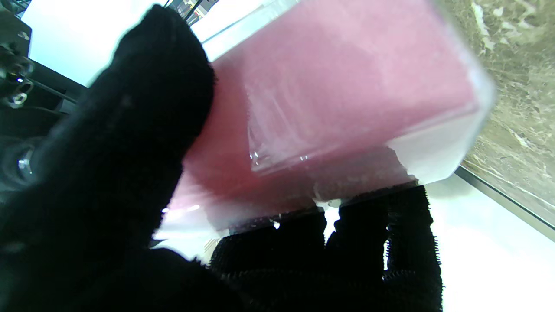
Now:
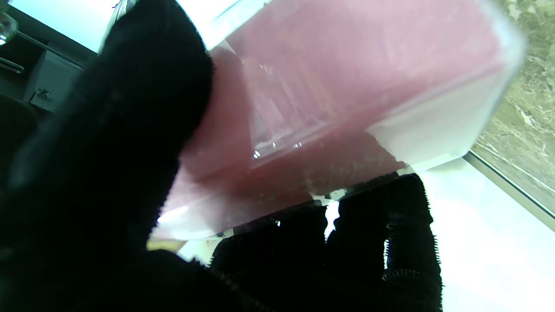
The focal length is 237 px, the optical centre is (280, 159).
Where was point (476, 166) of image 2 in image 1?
[483, 191]
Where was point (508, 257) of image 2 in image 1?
[532, 287]
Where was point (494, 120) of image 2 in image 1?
[492, 144]
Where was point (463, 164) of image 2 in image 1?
[470, 189]
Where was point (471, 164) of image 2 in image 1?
[478, 189]
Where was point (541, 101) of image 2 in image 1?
[531, 123]
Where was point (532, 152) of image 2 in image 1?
[534, 173]
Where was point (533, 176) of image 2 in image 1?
[541, 198]
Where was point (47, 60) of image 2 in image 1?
[63, 108]
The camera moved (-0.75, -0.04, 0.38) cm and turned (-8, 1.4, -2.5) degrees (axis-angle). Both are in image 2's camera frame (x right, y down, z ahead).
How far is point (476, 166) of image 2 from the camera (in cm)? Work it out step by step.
Match in image 1: (483, 191)
Lens distortion: small
With the camera's turn undone = (483, 191) rotated by (8, -1.4, 2.5) degrees = (470, 166)
Parallax in x = 470 − 476 = -6 px, too small to triangulate
Estimated depth ≈ 47.4 cm
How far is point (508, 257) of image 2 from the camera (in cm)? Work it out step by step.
Match in image 1: (532, 287)
Lens distortion: too large to triangulate
Estimated depth ≈ 40.5 cm
